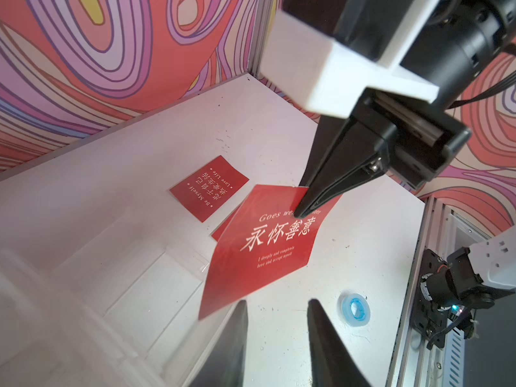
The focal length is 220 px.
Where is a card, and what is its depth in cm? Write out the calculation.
Location: (203, 192)
Opposite edges: (185, 207), (231, 165)
Size in pixels = √((231 - 185)² + (207 - 165)²) = 62 px
Physical size ≈ 13.9 cm
Depth = focal length · physical size / size in pixels = 220 · 13.9 / 62 = 49.3 cm
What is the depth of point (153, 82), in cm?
53.1
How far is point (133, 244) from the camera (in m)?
0.369
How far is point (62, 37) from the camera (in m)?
0.359
